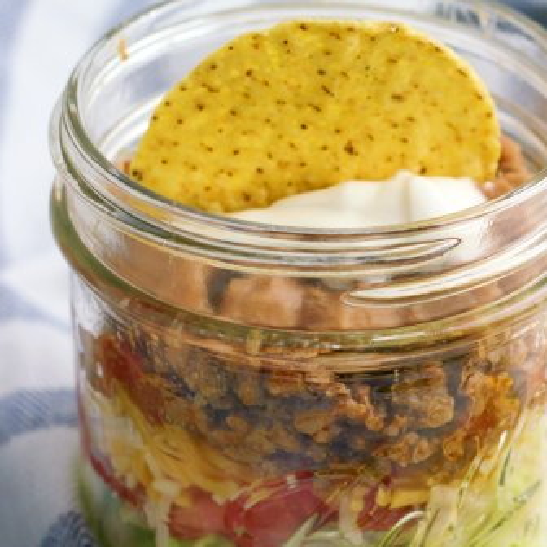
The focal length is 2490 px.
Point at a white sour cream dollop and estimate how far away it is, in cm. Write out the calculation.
Location: (371, 204)
Opposite edges: (231, 217), (482, 194)
Size in pixels = sqrt((482 - 231)^2 + (217 - 194)^2) = 252 px
Actual size ≈ 3.9 cm
Depth = focal length * actual size / size in pixels = 2490 * 3.9 / 252 = 38.5 cm
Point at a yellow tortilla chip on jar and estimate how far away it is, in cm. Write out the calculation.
Location: (316, 114)
Opposite edges: (144, 137), (489, 95)
Size in pixels = sqrt((489 - 144)^2 + (137 - 95)^2) = 348 px
Actual size ≈ 5.4 cm
Depth = focal length * actual size / size in pixels = 2490 * 5.4 / 348 = 38.6 cm
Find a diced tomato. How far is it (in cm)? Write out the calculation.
Location: (272, 515)
Opposite edges: (227, 533), (318, 497)
Size in pixels = sqrt((318 - 227)^2 + (533 - 497)^2) = 98 px
Actual size ≈ 1.5 cm
Depth = focal length * actual size / size in pixels = 2490 * 1.5 / 98 = 38.1 cm
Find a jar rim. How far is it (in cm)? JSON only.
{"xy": [275, 236], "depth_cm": 35.6}
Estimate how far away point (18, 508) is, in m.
0.426
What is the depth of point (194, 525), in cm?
38.3
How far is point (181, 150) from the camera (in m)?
0.387
